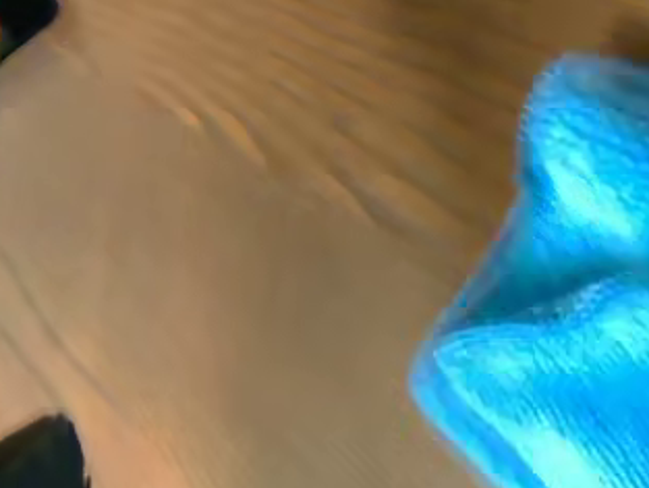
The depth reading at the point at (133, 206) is 422 mm.
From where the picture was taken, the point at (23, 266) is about 575 mm away.
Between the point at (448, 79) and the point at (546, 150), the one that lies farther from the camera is the point at (448, 79).
